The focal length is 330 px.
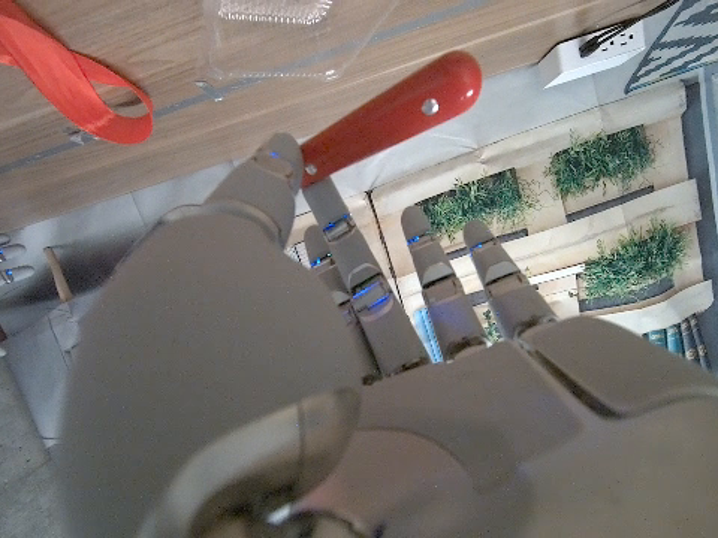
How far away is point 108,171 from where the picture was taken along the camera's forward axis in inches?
21.27

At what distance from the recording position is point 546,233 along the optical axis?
0.656 meters

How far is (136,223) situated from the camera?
2.339 feet

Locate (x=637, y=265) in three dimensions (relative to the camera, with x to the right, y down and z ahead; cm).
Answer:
(55.3, -0.6, 64.6)

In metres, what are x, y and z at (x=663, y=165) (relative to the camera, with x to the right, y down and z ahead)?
(0.614, -0.192, 0.662)

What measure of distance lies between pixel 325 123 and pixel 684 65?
0.692m

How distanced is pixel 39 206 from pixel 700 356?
1.319 m

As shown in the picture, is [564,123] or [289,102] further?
[564,123]

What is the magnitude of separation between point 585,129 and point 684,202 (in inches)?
10.04

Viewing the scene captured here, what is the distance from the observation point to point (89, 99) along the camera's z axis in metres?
0.328

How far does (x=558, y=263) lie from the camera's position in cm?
66.4

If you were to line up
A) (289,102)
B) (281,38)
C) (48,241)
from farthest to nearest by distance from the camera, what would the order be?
(48,241) > (289,102) > (281,38)

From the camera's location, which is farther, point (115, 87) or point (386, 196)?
point (386, 196)

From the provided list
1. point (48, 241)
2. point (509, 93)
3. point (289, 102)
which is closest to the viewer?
point (289, 102)

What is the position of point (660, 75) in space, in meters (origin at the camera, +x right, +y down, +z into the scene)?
(0.582, -0.343, 0.638)

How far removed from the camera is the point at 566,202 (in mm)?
646

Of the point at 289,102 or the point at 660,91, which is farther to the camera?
the point at 660,91

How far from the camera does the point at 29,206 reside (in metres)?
0.598

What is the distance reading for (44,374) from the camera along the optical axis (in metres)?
0.737

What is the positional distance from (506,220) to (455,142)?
0.175 metres

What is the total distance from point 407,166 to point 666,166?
52.2 cm

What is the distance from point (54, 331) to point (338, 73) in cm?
82.1

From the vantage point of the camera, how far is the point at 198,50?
0.315 m
